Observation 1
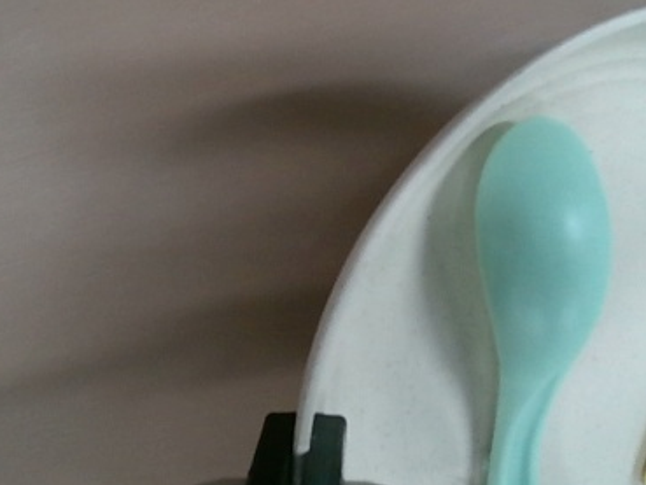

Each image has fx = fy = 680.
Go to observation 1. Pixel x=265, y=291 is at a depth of twenty-three centimetres.
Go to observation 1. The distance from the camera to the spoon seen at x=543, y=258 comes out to fifteen centimetres.
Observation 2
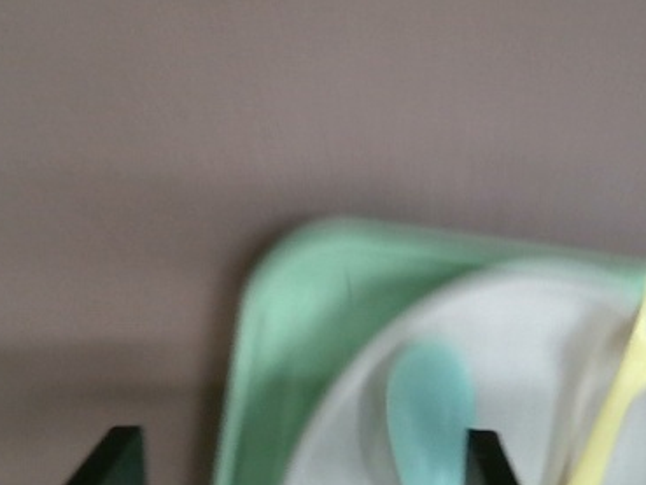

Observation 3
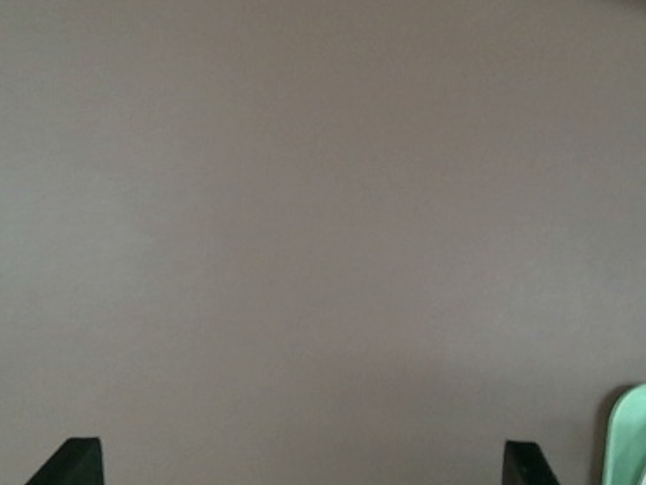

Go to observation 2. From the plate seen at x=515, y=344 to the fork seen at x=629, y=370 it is four centimetres.
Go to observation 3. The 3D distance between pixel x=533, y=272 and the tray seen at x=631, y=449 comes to sixteen centimetres.
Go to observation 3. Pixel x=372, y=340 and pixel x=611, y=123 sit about twenty-seven centimetres from each other.
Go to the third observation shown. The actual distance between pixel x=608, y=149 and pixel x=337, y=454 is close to thirty-three centimetres.
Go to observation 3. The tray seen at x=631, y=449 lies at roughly fifty-three centimetres from the camera.
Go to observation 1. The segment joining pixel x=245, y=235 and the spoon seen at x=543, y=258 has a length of eleven centimetres.
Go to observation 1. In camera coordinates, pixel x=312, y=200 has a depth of twenty-three centimetres.
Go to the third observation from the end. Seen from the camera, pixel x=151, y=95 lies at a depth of twenty-one centimetres.
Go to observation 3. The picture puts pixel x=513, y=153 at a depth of fifty-four centimetres.
